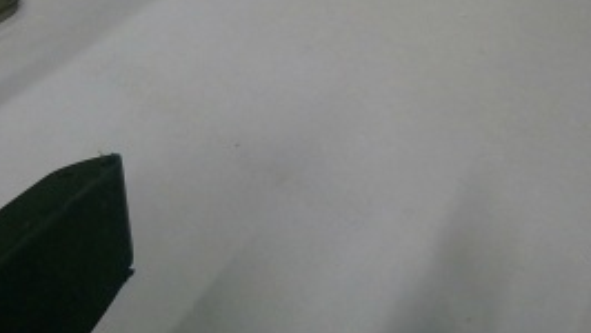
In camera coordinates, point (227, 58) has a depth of 0.171 metres.
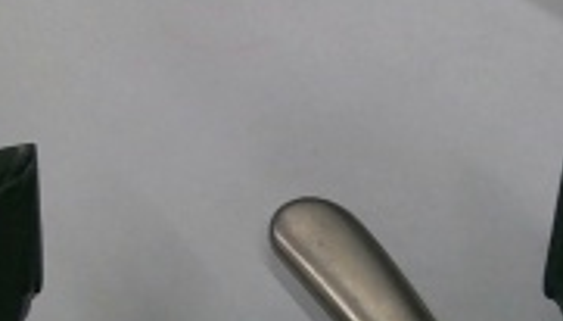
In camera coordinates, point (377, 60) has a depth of 0.173 metres.
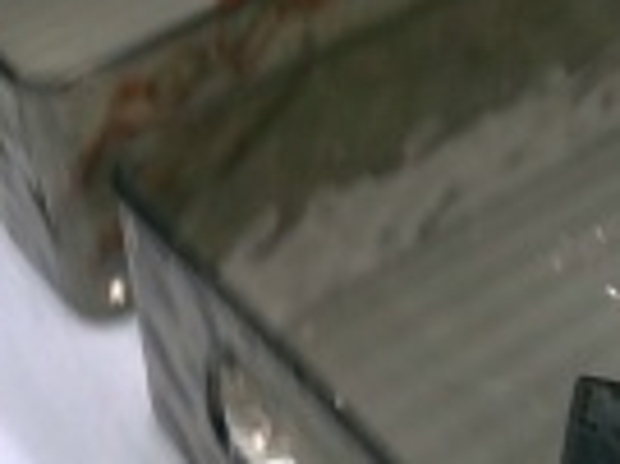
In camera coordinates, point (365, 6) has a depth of 0.231 metres.
